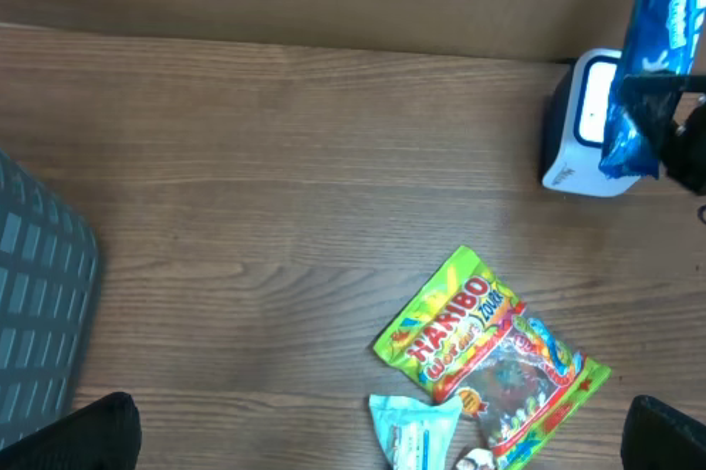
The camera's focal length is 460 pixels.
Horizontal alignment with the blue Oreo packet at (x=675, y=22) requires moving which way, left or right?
right
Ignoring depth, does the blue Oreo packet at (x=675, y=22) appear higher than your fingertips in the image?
yes
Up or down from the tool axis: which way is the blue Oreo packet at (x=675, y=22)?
up
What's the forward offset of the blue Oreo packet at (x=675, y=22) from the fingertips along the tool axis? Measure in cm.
28.7
